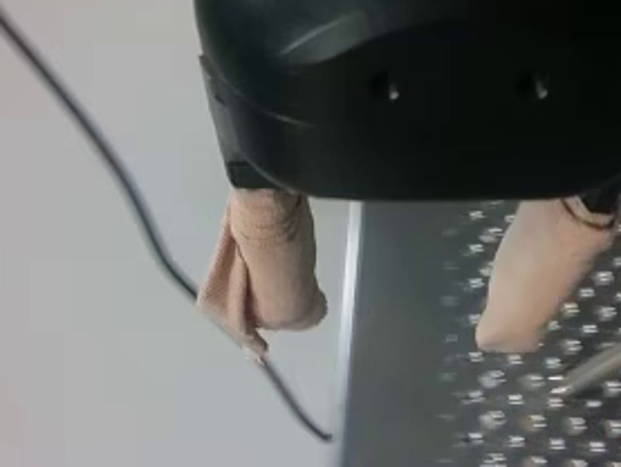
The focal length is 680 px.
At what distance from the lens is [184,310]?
34.3cm

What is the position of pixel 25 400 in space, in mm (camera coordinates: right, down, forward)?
(-130, 77, 322)

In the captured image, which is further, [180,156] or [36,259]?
[180,156]

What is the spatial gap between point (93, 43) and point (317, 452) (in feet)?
0.863

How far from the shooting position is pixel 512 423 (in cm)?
32.3

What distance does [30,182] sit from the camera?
369mm

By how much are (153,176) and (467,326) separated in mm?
184

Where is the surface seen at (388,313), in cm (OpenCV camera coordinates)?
(4.0, 4.1, 34.4)

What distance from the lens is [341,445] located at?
31.7 centimetres

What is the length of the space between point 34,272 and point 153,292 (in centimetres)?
5.8

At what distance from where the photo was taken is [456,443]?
0.318 metres

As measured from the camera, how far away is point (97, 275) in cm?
34.9

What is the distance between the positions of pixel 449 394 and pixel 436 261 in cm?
7.1

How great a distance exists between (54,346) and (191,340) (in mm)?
63

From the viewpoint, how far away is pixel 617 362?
277 millimetres

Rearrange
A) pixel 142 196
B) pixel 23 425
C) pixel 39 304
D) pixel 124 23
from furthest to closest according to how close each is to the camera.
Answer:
pixel 124 23
pixel 142 196
pixel 39 304
pixel 23 425

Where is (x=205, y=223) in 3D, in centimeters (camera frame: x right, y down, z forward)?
(-5.5, -0.5, 36.3)

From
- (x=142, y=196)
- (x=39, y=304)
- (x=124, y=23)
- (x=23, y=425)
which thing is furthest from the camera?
(x=124, y=23)

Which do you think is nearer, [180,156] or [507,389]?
[507,389]

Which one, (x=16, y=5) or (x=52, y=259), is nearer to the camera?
(x=52, y=259)

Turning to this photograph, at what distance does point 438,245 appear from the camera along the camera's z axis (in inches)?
14.22

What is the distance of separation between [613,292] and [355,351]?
143mm

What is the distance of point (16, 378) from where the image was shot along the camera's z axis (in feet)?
1.070
